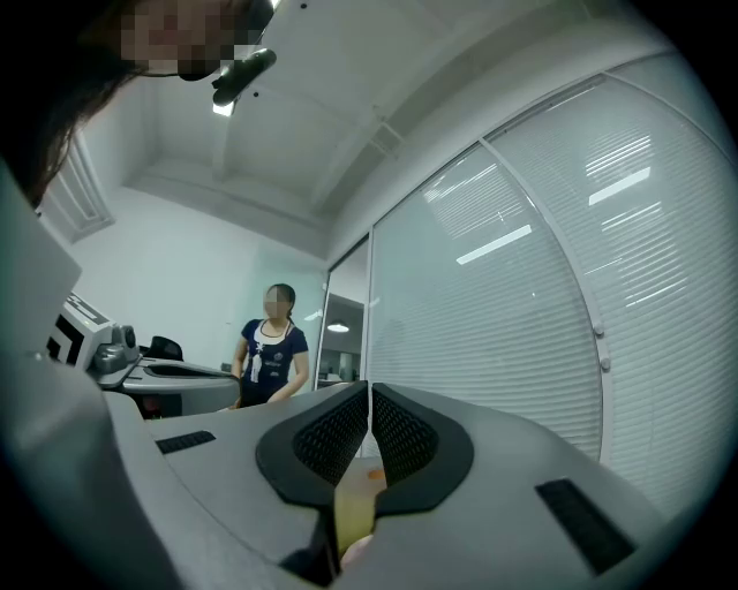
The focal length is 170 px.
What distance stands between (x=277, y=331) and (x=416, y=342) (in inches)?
34.66

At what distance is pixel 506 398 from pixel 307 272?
84.66 inches

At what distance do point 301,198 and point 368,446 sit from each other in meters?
3.098

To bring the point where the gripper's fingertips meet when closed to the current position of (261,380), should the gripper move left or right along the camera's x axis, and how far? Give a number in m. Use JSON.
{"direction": "left", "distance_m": 0.717}

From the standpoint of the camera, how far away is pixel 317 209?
98.36 inches

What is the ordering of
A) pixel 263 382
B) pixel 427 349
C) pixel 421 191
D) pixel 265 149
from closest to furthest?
1. pixel 427 349
2. pixel 263 382
3. pixel 421 191
4. pixel 265 149

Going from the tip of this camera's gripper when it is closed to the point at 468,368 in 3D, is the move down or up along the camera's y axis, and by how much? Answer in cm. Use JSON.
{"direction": "down", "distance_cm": 22.8}

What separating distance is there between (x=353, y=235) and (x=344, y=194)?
3.421 feet

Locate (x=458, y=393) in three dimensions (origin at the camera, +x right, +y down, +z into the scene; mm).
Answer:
(346, 385, 585)

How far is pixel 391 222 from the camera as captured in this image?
1.343m

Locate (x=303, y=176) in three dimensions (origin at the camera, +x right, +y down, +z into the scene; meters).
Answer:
(-0.955, -1.716, 2.142)

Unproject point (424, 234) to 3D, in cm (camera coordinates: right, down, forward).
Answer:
(33.5, -37.2, 100.2)

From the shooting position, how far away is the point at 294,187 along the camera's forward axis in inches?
89.22

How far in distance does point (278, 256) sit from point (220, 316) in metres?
0.920

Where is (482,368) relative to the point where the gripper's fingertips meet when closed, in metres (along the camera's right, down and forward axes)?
(0.420, 0.215, 0.440)

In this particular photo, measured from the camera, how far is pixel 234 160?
1.685 metres

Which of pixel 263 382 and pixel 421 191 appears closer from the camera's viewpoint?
pixel 263 382

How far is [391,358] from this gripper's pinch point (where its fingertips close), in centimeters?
88.4

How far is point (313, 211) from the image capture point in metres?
2.509

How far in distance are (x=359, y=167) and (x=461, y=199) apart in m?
1.869

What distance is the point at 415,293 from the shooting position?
36.63 inches

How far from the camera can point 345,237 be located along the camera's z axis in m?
2.075

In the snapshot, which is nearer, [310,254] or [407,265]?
[407,265]

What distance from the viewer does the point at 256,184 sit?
200.2 centimetres

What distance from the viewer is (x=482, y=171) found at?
0.747 meters

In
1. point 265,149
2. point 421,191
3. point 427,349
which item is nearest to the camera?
point 427,349

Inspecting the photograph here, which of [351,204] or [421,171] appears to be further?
[351,204]
